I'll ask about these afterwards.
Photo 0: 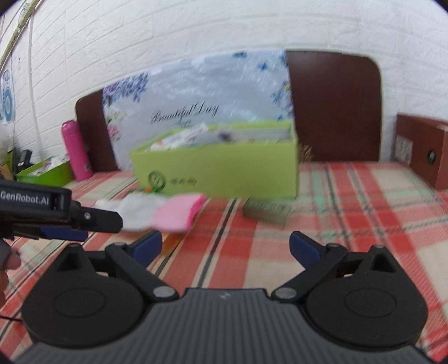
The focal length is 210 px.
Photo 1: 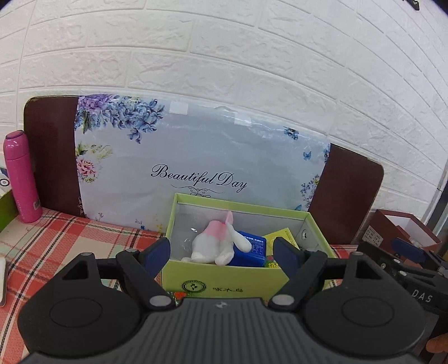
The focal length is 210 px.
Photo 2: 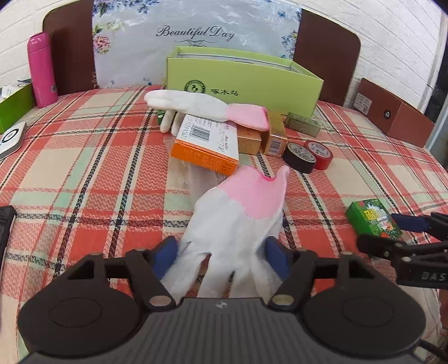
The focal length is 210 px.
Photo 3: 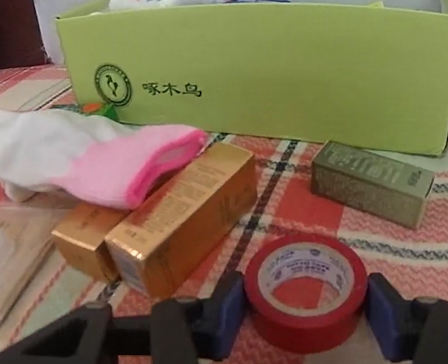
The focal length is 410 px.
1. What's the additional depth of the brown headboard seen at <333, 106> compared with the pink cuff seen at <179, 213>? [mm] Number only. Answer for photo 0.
134
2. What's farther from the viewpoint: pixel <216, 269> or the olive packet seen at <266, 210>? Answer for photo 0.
olive packet seen at <266, 210>
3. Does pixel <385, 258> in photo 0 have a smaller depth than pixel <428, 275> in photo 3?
yes
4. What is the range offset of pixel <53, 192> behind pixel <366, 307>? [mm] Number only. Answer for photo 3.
127
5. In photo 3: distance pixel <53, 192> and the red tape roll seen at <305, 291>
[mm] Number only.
180
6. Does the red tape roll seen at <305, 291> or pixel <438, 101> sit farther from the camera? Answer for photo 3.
pixel <438, 101>
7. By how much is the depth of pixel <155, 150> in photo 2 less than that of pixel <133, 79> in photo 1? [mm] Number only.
52
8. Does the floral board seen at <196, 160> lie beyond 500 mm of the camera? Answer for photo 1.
no
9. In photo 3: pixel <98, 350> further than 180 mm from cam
no
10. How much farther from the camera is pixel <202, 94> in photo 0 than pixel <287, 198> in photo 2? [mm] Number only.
210
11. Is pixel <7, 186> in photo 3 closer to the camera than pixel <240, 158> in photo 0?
yes
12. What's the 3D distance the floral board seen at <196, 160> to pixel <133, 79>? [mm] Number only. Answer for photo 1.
183
